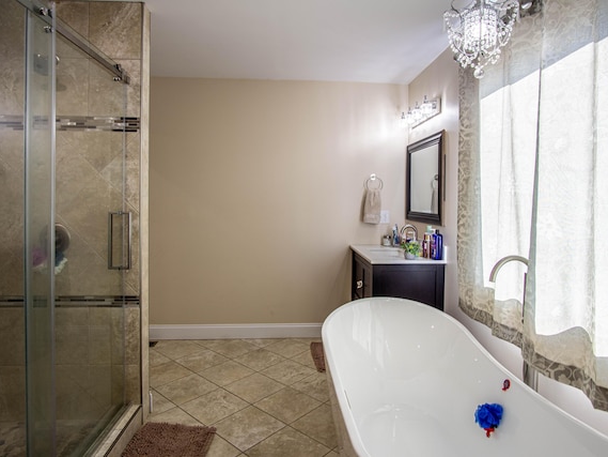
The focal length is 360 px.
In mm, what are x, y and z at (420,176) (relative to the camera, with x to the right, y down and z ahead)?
(994, -446, 3058)

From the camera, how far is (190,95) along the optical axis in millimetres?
3397

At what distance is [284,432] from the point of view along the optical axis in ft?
6.86

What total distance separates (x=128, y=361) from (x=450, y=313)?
6.83ft

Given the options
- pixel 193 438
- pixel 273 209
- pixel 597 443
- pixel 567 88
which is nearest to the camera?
pixel 597 443

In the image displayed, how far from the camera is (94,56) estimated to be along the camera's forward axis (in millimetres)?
1870

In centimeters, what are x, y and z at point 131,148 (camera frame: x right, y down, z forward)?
(-99, -46, 215)

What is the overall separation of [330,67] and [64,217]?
2.31m

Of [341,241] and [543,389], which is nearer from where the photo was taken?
[543,389]

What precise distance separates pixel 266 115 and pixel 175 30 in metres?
1.11

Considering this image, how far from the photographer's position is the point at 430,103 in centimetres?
272

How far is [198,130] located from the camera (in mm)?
3414

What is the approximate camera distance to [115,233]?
6.94ft

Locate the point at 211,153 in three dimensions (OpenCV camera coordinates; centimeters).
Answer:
(-86, -70, 342)

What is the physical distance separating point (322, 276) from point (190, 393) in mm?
1513

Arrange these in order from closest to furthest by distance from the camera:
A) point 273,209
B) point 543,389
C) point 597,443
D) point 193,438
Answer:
point 597,443
point 543,389
point 193,438
point 273,209

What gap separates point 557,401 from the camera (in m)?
1.48

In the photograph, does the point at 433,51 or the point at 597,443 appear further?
the point at 433,51

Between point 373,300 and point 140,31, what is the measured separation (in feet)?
7.02

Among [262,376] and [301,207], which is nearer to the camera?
[262,376]

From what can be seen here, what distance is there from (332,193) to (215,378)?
188 centimetres

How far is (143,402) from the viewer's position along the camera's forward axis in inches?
87.2

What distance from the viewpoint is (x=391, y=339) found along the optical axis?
7.38ft
